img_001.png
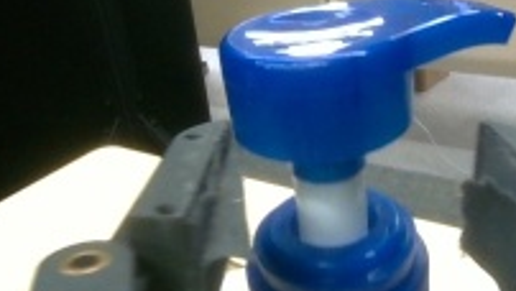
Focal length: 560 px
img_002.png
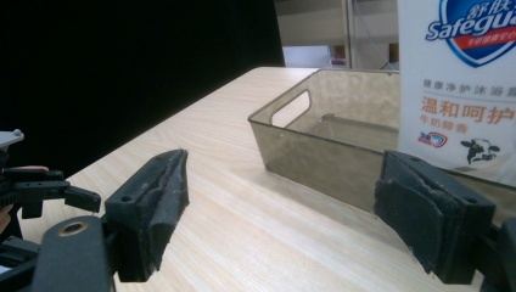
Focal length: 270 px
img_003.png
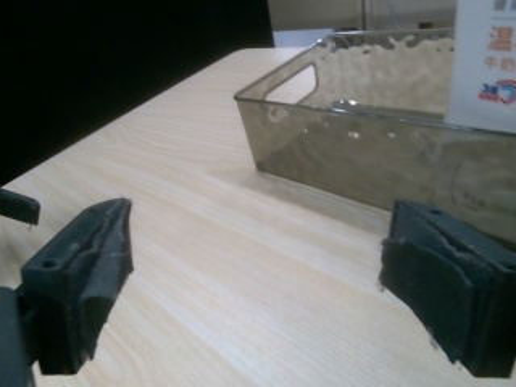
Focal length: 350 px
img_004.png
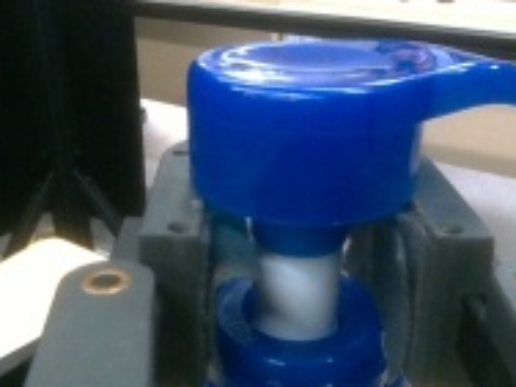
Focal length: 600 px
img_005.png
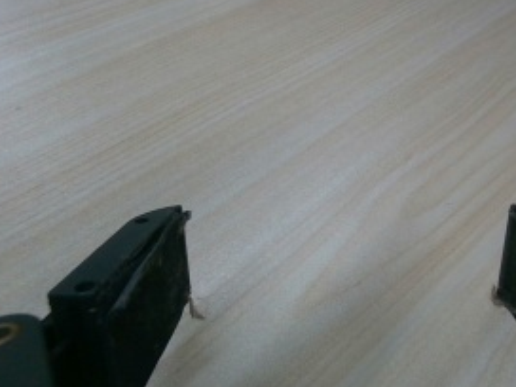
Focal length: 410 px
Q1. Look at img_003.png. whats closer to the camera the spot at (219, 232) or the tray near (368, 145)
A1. the tray near (368, 145)

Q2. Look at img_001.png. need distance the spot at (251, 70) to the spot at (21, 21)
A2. around 153.2 cm

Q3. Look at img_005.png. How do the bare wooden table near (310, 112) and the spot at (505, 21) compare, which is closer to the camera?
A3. the bare wooden table near (310, 112)

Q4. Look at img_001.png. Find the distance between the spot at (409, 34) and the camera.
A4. around 6.9 cm

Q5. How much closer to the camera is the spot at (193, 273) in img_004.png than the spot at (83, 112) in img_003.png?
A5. 115.2 cm

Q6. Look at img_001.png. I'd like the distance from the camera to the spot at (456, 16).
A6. around 7.3 cm

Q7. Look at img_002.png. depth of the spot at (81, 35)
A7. around 104.4 cm

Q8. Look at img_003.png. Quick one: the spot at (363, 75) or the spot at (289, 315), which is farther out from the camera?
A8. the spot at (363, 75)

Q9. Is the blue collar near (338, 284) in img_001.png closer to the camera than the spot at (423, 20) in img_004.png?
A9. yep

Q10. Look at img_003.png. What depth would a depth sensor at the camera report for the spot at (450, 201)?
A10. around 22.2 cm

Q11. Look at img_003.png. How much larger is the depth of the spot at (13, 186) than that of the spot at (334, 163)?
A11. around 18.8 cm

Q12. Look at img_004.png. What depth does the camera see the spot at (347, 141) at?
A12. around 7.4 cm

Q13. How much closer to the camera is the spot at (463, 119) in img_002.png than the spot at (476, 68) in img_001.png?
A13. 138.7 cm

